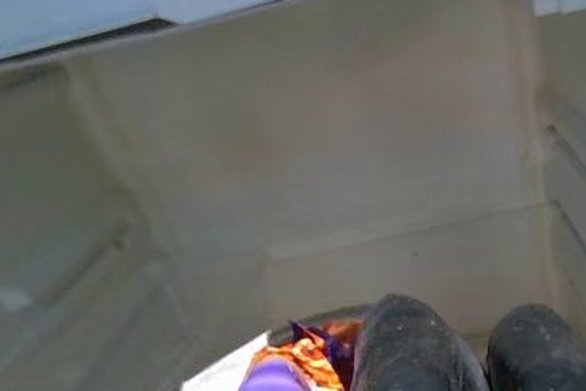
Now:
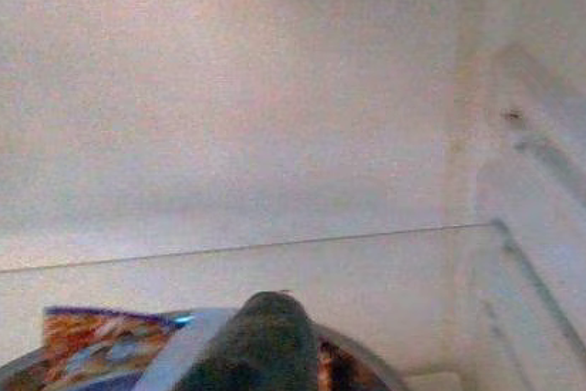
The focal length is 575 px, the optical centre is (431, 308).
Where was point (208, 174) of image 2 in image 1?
[378, 194]
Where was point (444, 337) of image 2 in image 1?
[547, 290]
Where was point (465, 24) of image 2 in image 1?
[515, 76]
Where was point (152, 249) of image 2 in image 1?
[351, 245]
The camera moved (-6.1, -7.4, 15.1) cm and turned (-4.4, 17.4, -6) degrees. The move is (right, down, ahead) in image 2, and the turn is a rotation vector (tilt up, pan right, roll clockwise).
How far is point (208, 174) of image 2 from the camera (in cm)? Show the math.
In image 1: (378, 194)
Lens distortion: small
With the camera's turn undone = (378, 194) rotated by (4.4, -17.4, 6) degrees = (205, 121)
Shift in y = 121 − 174 = -53 px
Pixels from centre = 121 − 308 = -187 px
Depth = (focal length × move down − pixels from centre × move ahead) ÷ shift = (575 × (-7.4) − (-187) × 15.1) ÷ (-53) = (-4255 − (-2823.7)) ÷ (-53) = -1431.3 ÷ (-53) = 27.0 cm
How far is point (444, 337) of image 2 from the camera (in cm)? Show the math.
In image 1: (547, 290)
Lens distortion: small
With the camera's turn undone = (547, 290) rotated by (4.4, -17.4, 6) degrees = (375, 249)
Shift in y = 249 − 337 = -88 px
Pixels from centre = 249 − 308 = -59 px
Depth = (focal length × move down − pixels from centre × move ahead) ÷ shift = (575 × (-7.4) − (-59) × 15.1) ÷ (-88) = (-4255 − (-890.9)) ÷ (-88) = -3364.1 ÷ (-88) = 38.2 cm
